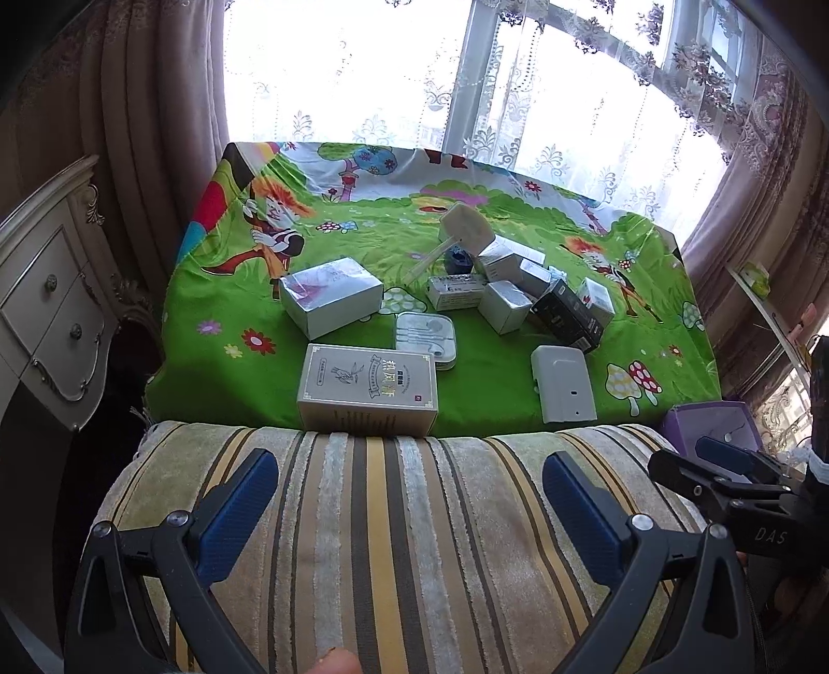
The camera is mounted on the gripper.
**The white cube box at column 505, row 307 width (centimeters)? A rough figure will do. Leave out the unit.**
6

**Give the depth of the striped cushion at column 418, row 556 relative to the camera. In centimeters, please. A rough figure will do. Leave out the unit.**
12

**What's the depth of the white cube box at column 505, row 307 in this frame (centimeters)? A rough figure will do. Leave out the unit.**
32

